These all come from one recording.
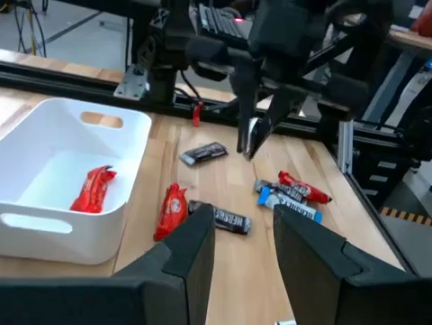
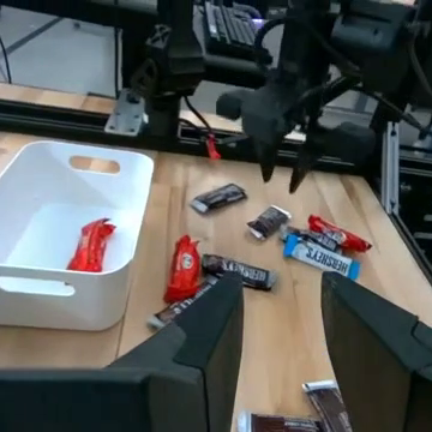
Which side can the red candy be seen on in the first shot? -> left
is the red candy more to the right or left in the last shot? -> right
